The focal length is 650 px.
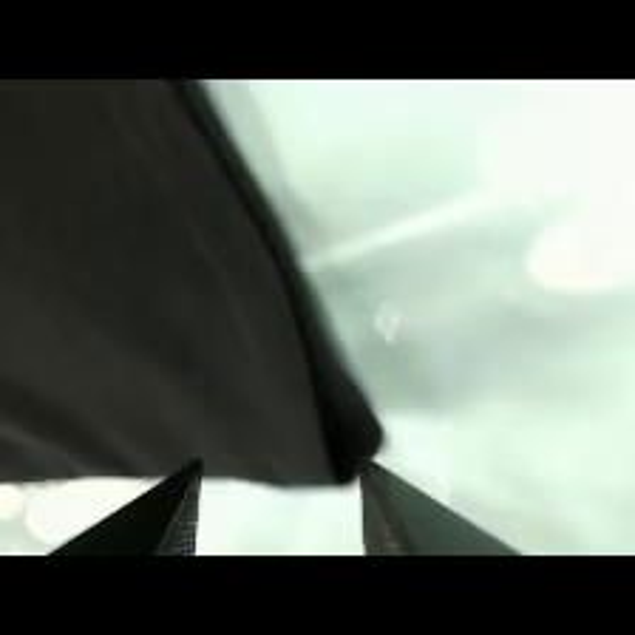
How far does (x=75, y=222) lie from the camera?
0.673ft

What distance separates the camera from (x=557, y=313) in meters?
0.144

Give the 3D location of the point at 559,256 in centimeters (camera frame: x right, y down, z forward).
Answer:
(5.9, -2.0, 13.6)

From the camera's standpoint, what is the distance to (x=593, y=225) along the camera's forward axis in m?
0.129

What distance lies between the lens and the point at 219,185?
0.168m

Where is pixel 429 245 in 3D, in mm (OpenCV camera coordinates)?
(35, -25, 149)

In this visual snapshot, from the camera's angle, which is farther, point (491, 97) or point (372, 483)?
point (372, 483)

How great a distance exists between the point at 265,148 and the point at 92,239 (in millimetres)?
78

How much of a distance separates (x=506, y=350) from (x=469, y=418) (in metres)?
0.027

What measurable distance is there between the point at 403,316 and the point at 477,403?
0.104ft

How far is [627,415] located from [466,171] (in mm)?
70

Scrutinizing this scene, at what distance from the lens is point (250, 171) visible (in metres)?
0.160

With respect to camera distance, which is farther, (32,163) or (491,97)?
(32,163)

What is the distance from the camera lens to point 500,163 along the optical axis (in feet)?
0.425

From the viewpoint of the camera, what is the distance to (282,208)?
0.162m

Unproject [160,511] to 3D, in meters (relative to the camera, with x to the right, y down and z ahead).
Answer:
(-0.027, 0.037, 0.152)

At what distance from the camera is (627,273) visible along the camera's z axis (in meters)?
0.132

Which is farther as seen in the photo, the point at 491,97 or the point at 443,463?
the point at 443,463

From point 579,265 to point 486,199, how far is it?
0.024 metres

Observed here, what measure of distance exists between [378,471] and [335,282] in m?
0.055

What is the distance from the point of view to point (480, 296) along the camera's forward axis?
151mm
